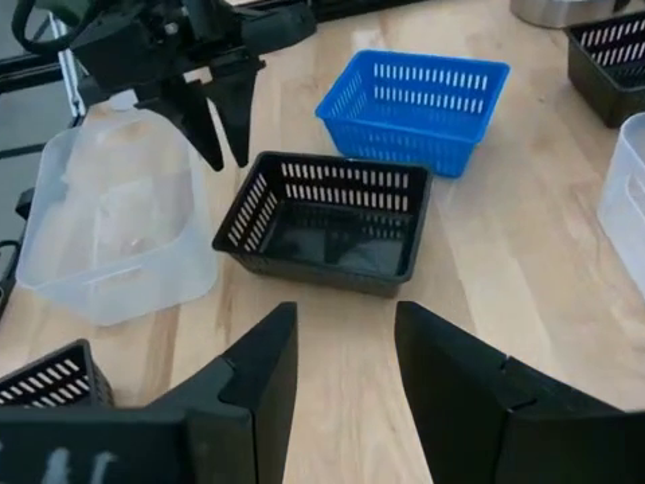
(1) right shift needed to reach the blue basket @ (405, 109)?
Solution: yes
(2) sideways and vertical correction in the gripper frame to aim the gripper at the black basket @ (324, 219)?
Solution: You'd move 0.008 metres to the right and 0.063 metres down.
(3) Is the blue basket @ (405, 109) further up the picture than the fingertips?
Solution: Yes.
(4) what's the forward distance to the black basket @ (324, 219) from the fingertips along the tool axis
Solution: 0.285 metres or so.
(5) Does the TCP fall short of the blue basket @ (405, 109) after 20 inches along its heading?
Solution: no
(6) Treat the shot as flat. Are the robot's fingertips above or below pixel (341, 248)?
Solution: The robot's fingertips appear below pixel (341, 248) in the shot.
